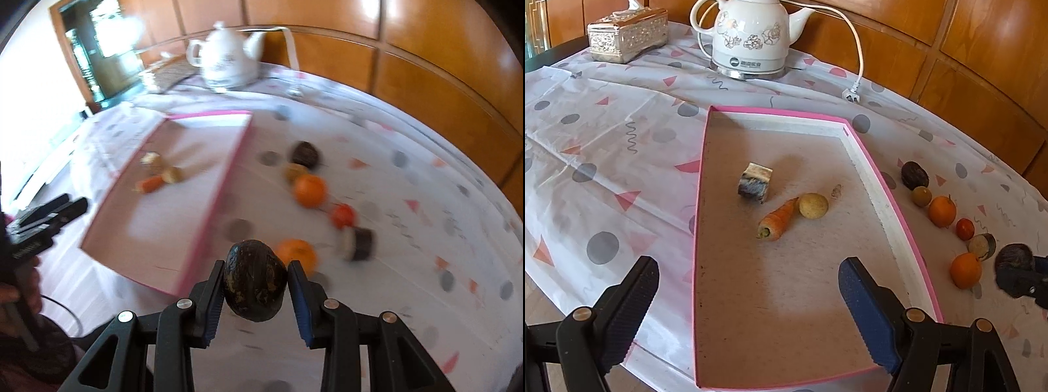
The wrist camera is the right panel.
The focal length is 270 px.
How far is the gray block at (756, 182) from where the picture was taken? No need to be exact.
~23 cm
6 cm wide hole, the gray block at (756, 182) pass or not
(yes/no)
yes
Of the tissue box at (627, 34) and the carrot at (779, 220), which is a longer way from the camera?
the tissue box
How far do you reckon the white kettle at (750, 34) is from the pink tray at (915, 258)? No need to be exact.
~42 cm
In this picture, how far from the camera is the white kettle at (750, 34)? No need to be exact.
~41 cm
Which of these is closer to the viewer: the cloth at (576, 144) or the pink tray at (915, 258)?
the pink tray
